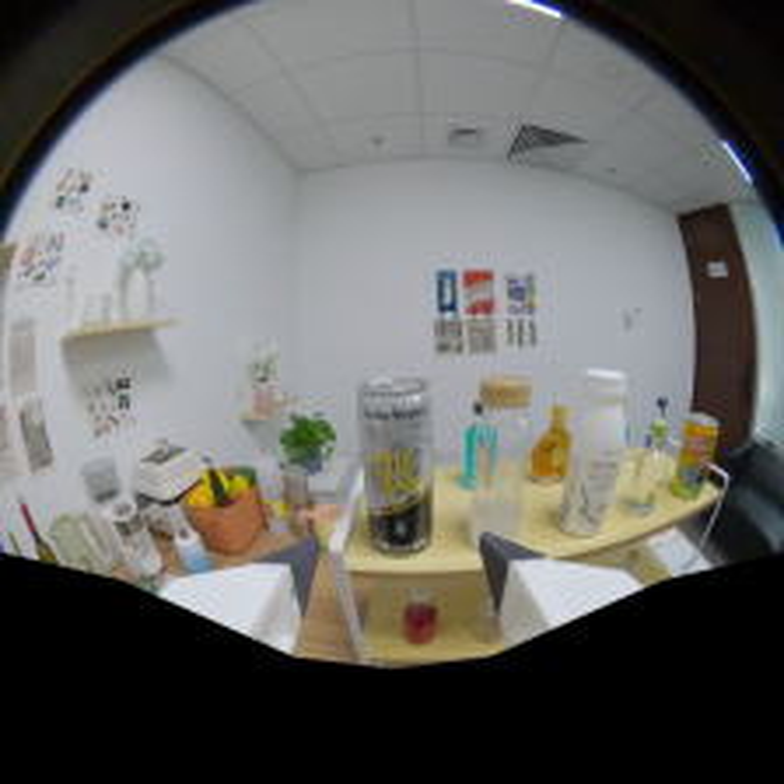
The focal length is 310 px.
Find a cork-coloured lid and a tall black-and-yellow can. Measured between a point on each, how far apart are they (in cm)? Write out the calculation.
Cork-coloured lid: at (505, 393), depth: about 20.1 cm
Tall black-and-yellow can: at (397, 467), depth: about 21.1 cm
Offset in the image plane: about 9.1 cm
Depth offset = 21.1 - 20.1 = 1.0 cm
Straight-line distance = sqrt(offset in the image plane^2 + depth offset^2) = sqrt(9.1^2 + 1.0^2) = 9.2 cm
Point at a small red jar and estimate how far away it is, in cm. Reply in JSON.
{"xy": [421, 617], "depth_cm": 26.3}
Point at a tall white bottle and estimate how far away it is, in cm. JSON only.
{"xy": [596, 453], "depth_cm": 20.1}
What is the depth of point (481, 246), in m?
1.83
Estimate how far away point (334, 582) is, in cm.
56.5
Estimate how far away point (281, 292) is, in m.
1.75
